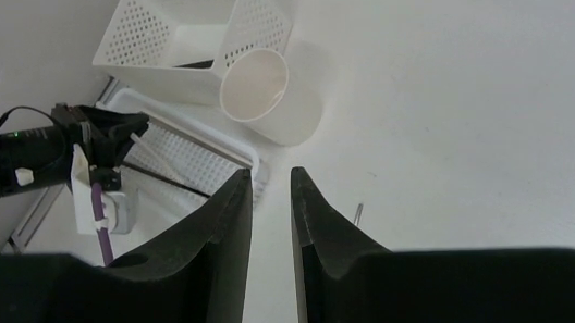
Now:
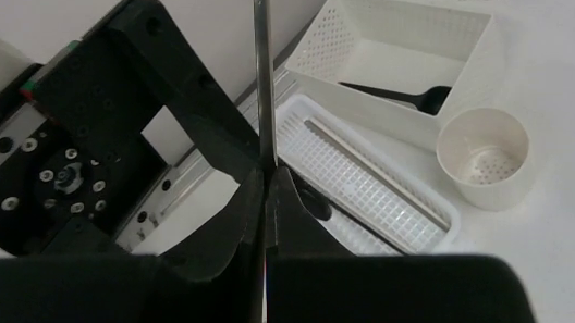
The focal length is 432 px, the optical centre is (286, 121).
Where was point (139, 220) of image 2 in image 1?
moved
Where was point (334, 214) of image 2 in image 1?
[171, 190]
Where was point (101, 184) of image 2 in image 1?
moved
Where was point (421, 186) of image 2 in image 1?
[226, 138]
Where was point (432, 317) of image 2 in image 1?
on the gripper
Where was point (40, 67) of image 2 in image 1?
moved
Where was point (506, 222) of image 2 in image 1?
[306, 150]
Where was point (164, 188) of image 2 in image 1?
moved
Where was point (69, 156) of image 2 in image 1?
moved
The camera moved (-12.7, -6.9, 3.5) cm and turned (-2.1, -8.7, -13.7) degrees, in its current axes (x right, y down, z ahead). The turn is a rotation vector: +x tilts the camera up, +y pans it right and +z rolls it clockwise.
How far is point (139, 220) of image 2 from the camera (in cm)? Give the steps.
Match in image 1: it moved, so can't triangulate
Estimated depth ~ 21.2 cm
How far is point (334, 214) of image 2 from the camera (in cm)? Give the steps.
Match in image 1: (171, 190)
Lens distortion: small
Corrected for the turn = (171, 190) rotated by (2.1, 8.7, 13.7) degrees = (228, 152)
Parallax in x = 228 - 334 = -106 px
Pixels from centre = 228 - 286 = -58 px
Depth = (focal length * move right - pixels from centre * move ahead) / parallax = (432 * (-12.7) - (-58) * 3.5) / (-106) = (-5486.4 - (-203)) / (-106) = -5283.4 / (-106) = 49.8 cm
